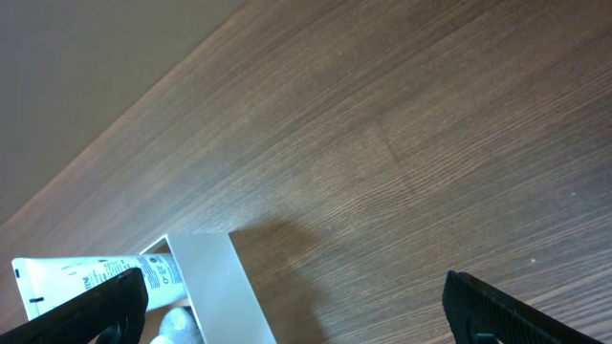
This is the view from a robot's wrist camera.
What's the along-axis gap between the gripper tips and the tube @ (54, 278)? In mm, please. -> about 111 millimetres
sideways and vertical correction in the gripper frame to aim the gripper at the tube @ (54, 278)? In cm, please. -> left by 19.6 centimetres / down by 10.6 centimetres
